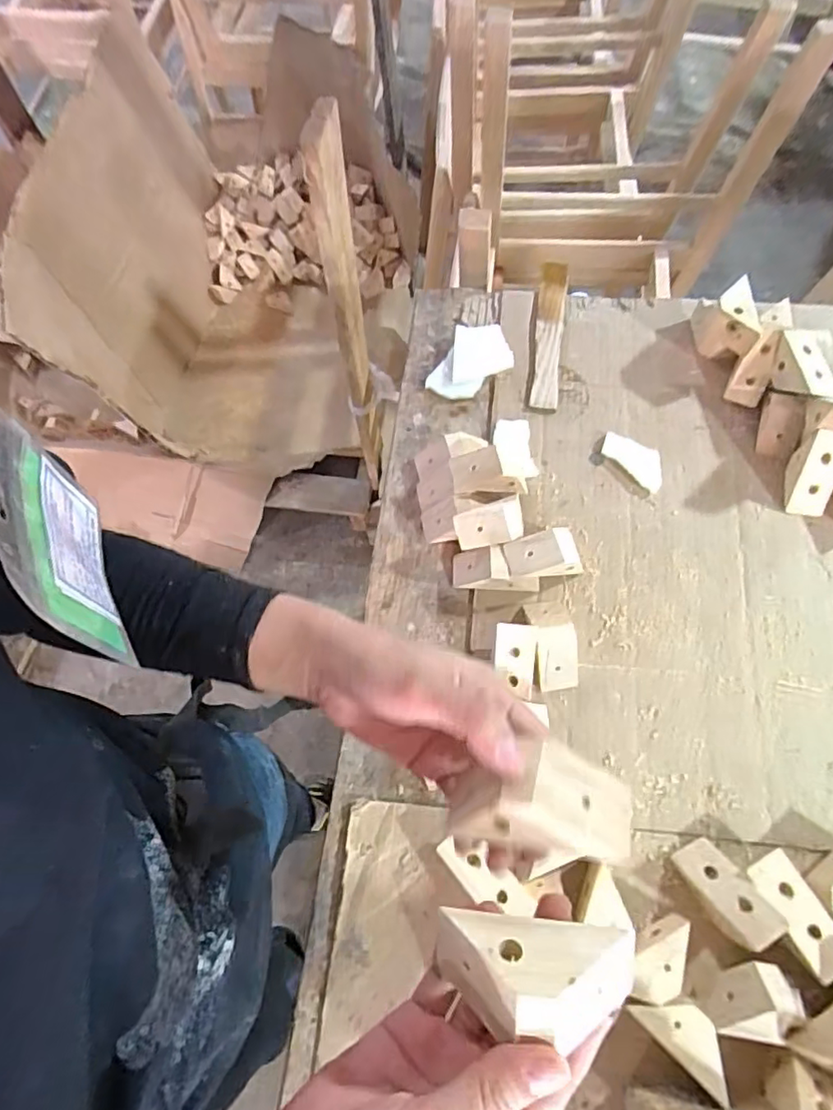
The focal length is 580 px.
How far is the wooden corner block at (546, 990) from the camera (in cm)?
23.9
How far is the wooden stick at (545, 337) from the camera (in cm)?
68.4
